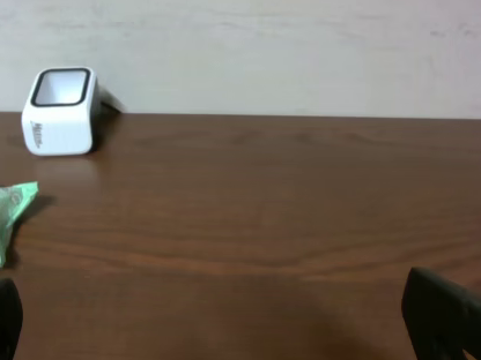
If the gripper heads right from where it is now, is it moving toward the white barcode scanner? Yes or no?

No

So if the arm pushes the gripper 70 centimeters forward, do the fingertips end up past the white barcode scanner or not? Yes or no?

Yes

